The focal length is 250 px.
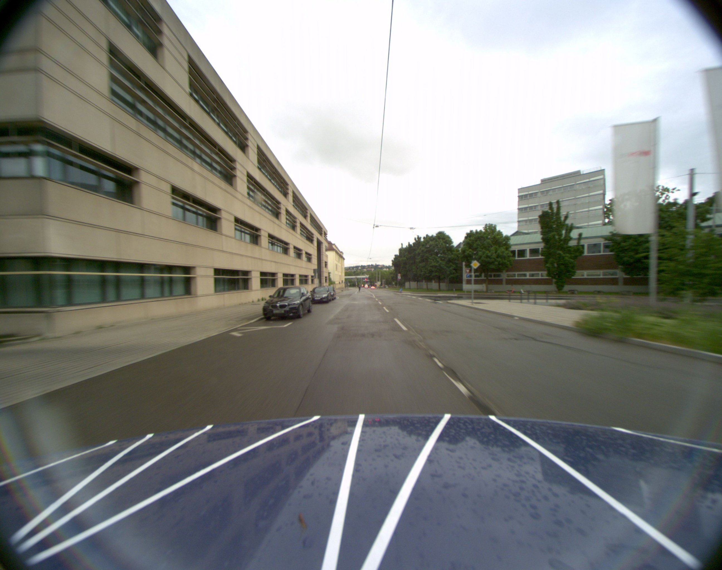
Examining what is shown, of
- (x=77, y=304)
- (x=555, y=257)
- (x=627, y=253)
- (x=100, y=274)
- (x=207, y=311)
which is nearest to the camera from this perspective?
(x=77, y=304)

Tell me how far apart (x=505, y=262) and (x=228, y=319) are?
38.8 meters

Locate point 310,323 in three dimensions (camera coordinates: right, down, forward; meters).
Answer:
(-2.33, 1.60, 11.32)

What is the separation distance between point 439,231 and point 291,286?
112 feet

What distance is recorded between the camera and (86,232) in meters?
9.10

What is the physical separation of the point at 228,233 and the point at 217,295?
4.80 metres

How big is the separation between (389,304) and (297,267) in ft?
75.4

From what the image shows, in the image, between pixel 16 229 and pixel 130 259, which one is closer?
pixel 16 229

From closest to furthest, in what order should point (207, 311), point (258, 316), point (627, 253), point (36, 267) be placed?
1. point (36, 267)
2. point (258, 316)
3. point (207, 311)
4. point (627, 253)

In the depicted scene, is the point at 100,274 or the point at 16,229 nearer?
the point at 16,229

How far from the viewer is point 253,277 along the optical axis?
22884 mm

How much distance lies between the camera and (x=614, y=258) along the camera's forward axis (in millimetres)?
34887

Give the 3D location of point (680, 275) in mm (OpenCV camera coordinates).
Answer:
(19558, -777, 15611)

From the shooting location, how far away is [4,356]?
259 inches

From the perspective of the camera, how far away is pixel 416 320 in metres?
10.6

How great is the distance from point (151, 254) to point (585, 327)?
1745cm

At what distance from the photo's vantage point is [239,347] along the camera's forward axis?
7201 mm

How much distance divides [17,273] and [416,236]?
61.4 m

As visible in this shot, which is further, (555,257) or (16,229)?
(555,257)

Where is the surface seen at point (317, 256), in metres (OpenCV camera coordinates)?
(-9.90, -6.91, 56.51)

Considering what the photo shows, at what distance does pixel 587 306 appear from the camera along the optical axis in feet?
44.0

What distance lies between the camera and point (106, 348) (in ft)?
23.4

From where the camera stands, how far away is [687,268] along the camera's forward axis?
50.1 feet
